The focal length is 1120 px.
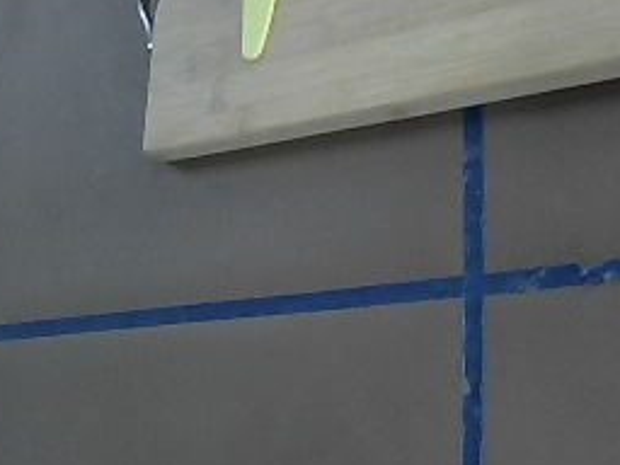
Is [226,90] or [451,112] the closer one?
[451,112]

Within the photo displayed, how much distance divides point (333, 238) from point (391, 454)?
0.360 feet

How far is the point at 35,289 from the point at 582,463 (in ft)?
1.138

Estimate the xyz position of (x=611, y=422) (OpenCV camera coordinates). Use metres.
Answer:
(0.119, 0.075, 0.438)

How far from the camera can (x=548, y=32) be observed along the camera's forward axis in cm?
48.2

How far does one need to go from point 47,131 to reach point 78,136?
2.9cm

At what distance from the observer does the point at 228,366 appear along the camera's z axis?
0.556 meters

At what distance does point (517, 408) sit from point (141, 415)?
212 millimetres

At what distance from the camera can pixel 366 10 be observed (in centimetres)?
54.1

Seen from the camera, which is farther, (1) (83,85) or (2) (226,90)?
(1) (83,85)

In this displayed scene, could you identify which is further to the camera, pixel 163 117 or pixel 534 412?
pixel 163 117

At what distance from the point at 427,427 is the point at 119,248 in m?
0.222

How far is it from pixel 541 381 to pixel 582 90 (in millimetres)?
126

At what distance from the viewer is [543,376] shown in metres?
0.459

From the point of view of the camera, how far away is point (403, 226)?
51.8 centimetres

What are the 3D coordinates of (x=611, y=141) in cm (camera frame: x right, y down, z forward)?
(12.6, -3.8, 47.0)

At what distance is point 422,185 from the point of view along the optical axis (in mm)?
518

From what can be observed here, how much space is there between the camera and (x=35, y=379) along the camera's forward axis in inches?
24.94

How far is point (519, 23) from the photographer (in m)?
0.491

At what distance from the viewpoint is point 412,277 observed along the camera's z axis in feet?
1.665

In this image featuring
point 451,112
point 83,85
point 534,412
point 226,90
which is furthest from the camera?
point 83,85

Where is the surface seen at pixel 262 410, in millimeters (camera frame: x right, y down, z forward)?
(-23, 86, 536)

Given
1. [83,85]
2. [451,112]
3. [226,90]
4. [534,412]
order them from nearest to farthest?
[534,412]
[451,112]
[226,90]
[83,85]
